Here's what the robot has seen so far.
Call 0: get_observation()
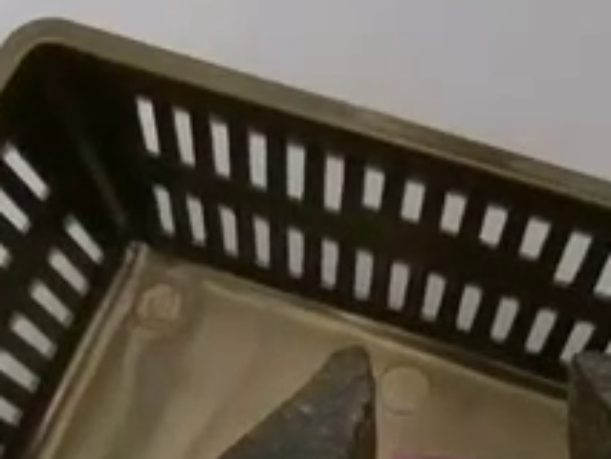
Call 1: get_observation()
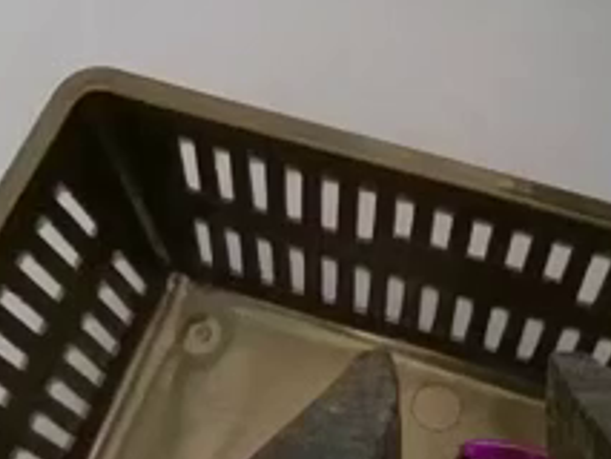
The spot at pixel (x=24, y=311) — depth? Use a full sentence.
The image puts the spot at pixel (x=24, y=311) at a depth of 0.162 metres.
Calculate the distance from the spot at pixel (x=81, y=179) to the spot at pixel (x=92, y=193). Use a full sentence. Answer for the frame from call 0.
The distance from the spot at pixel (x=81, y=179) to the spot at pixel (x=92, y=193) is 0.005 metres.
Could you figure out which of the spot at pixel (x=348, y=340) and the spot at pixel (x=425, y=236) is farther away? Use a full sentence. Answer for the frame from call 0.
Of the spot at pixel (x=348, y=340) and the spot at pixel (x=425, y=236), the one with the larger depth is the spot at pixel (x=348, y=340).
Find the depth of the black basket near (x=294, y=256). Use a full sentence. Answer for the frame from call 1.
The distance from the camera to the black basket near (x=294, y=256) is 0.182 metres.
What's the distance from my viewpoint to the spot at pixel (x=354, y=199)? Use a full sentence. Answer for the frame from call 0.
The camera sees the spot at pixel (x=354, y=199) at a depth of 0.155 metres.
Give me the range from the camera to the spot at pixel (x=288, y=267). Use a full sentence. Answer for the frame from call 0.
The z-distance from the camera to the spot at pixel (x=288, y=267) is 0.178 metres.
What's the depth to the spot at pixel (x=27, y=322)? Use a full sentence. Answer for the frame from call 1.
The image puts the spot at pixel (x=27, y=322) at a depth of 0.162 metres.
